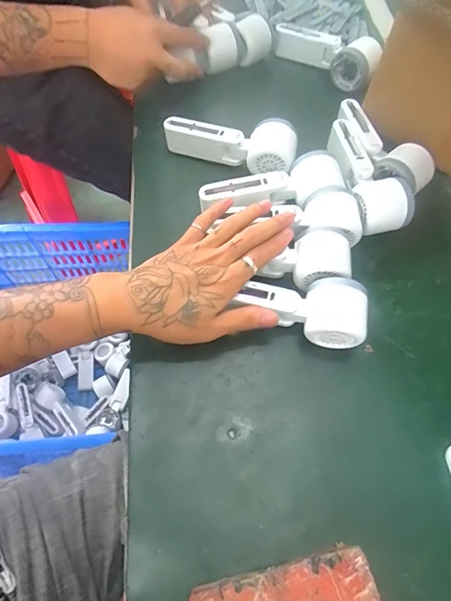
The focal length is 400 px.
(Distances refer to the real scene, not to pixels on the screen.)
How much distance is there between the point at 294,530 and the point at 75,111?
2.357 ft

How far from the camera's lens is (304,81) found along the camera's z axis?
0.63 metres

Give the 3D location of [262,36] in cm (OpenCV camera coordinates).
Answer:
(5.5, -39.2, 59.2)

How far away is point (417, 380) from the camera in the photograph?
1.303 ft

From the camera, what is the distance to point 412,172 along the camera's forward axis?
0.45 metres

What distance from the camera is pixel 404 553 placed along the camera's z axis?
32.7cm

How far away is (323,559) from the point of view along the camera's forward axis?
0.29 m

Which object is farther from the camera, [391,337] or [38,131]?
[38,131]

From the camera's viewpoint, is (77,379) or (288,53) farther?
(77,379)

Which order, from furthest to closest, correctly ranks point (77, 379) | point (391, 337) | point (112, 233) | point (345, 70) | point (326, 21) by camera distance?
1. point (77, 379)
2. point (112, 233)
3. point (326, 21)
4. point (345, 70)
5. point (391, 337)

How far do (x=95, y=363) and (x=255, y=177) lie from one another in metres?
0.84

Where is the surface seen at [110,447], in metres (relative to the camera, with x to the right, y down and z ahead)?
(-0.157, 0.201, 0.546)

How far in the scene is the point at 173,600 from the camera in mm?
307

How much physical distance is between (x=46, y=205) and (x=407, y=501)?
1.00 m

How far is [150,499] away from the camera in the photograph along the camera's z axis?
1.111 ft

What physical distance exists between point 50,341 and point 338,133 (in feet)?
1.37

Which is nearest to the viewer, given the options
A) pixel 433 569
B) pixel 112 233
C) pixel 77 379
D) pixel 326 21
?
pixel 433 569

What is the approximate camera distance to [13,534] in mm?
432

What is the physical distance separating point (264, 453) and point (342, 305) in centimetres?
15.2

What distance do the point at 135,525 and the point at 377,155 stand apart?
473mm

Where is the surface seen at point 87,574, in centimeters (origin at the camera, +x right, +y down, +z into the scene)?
(-15.5, 30.8, 44.9)

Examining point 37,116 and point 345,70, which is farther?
point 37,116

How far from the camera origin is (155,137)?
0.54 meters
